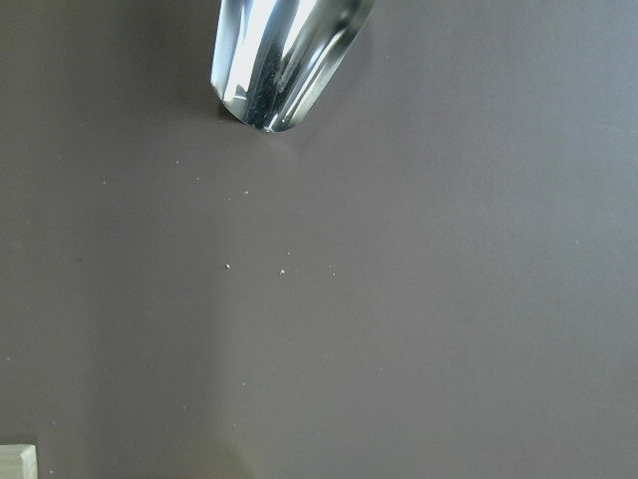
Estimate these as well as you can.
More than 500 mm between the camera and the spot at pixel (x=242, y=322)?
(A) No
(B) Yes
A
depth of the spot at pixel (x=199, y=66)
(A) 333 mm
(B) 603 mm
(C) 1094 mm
A
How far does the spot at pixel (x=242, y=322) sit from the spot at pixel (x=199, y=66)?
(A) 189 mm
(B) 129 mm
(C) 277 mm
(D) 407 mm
A
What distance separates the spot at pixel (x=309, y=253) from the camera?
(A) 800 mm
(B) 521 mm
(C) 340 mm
C
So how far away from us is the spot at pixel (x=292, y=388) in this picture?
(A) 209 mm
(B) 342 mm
B
